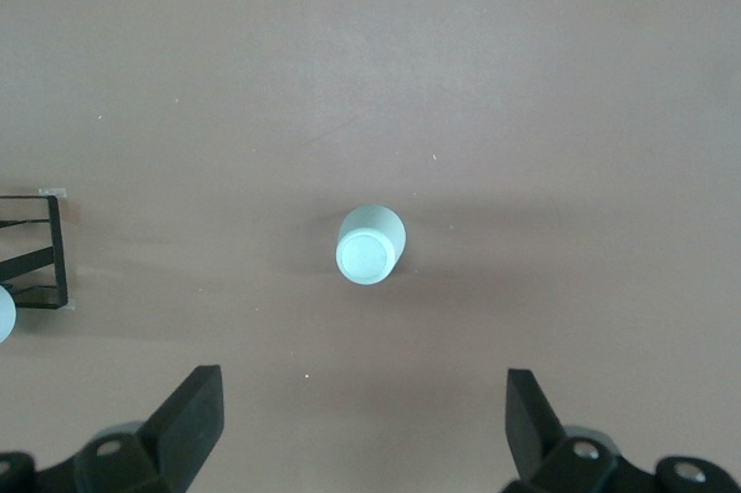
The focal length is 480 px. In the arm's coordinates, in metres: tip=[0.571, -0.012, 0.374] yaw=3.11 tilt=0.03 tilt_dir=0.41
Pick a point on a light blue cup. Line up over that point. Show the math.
Light blue cup: at (371, 237)
Where the gripper would land: (398, 214)
Offset right in the picture ≈ -0.024 m
Offset up in the picture ≈ -0.009 m
Picture right, in the arm's axes = (cos(yaw), sin(yaw)) = (cos(3.11), sin(3.11)) = (-1.000, 0.032)
Picture up, in the arm's axes = (-sin(yaw), cos(yaw)) = (-0.032, -1.000)
Move = offset right × picture right + offset up × picture up = -0.024 × (-1.000, 0.032) + (-0.009) × (-0.032, -1.000) = (0.024, 0.008) m
New position = tip + move = (0.571, -0.012) + (0.024, 0.008) = (0.595, -0.004) m
Distance to move = √(0.024² + 0.008²) = 0.025 m
Lined up already (within 0.02 m)? 0.025 ≥ 0.02, so no
